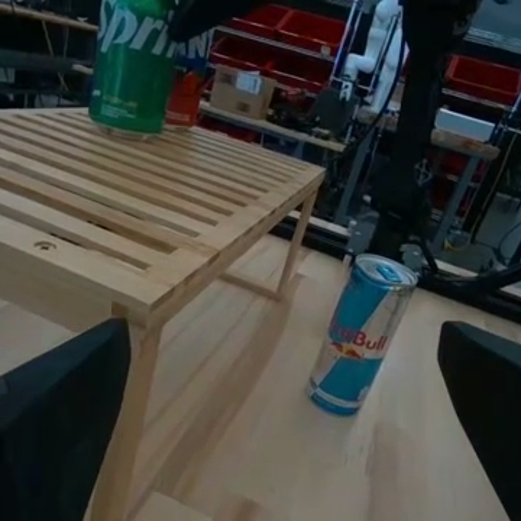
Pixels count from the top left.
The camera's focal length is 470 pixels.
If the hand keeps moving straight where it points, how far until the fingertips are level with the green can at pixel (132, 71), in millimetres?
Approx. 313 millimetres

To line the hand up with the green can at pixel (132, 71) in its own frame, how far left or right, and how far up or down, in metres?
0.109 metres left / 0.074 metres up

